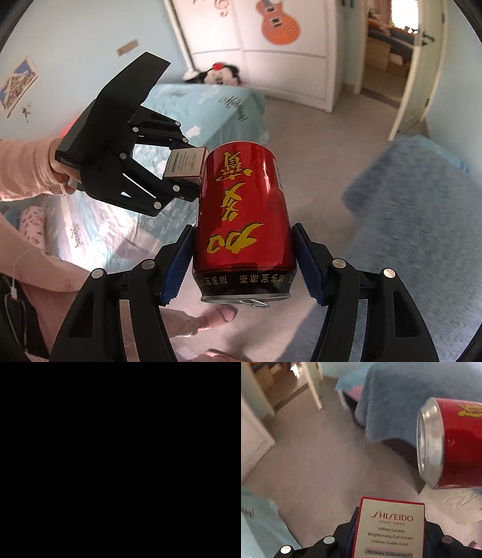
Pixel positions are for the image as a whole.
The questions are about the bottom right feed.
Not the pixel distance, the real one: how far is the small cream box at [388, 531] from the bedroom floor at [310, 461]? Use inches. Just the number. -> 44.2
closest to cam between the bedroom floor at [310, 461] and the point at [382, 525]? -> point at [382, 525]
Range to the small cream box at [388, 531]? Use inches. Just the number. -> 2.9
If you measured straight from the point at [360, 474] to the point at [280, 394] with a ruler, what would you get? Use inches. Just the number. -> 82.0
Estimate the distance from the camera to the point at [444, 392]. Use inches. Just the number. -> 9.2
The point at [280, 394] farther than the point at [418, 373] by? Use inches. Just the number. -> 68.5
